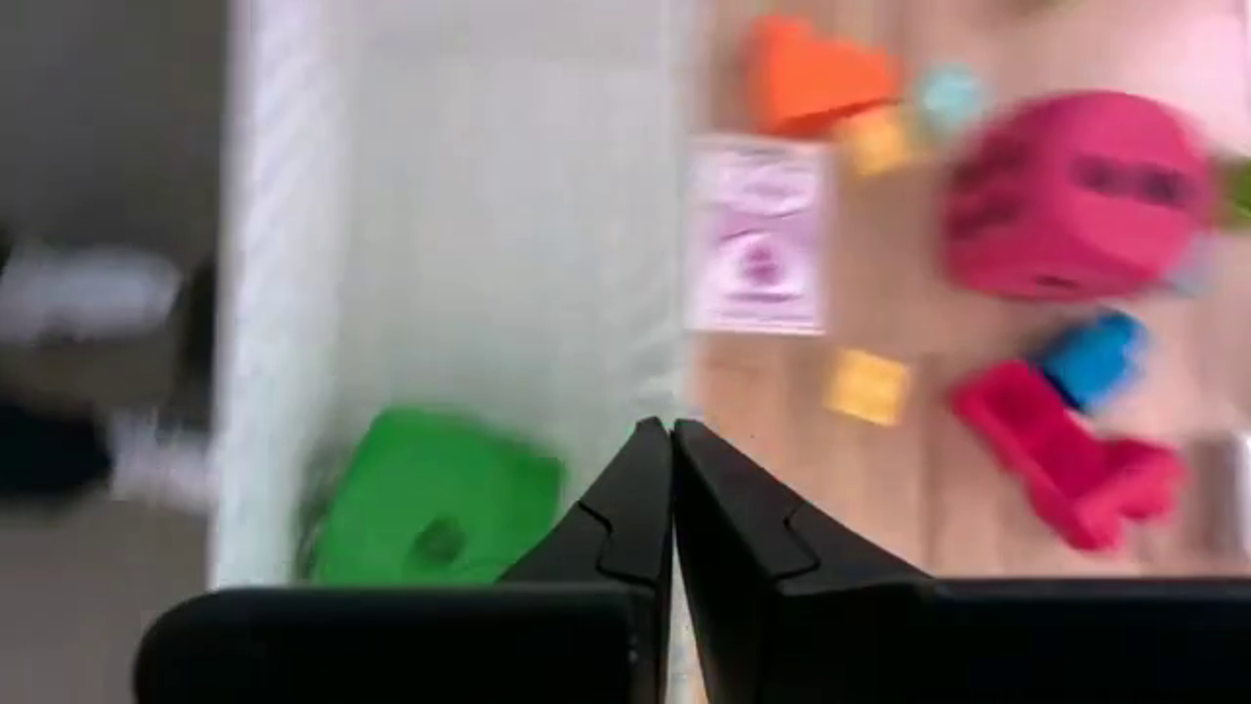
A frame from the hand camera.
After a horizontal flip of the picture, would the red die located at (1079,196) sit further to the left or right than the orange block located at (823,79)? left
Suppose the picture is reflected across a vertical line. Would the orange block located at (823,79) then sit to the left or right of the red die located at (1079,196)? right
